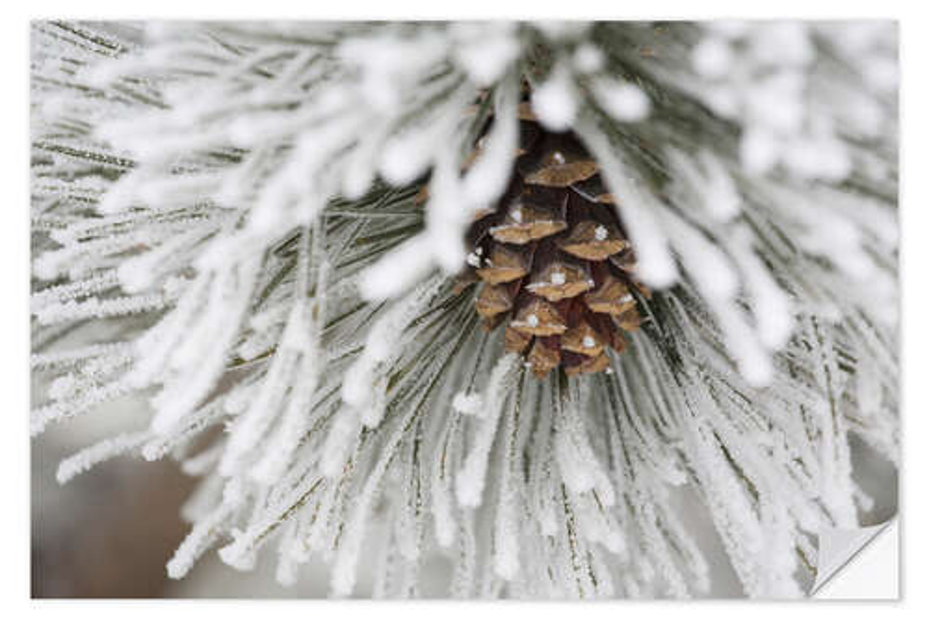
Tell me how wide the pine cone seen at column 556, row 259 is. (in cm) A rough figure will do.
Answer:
4
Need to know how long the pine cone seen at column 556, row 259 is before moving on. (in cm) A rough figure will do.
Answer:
7
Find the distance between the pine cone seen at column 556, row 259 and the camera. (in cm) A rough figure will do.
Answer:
37
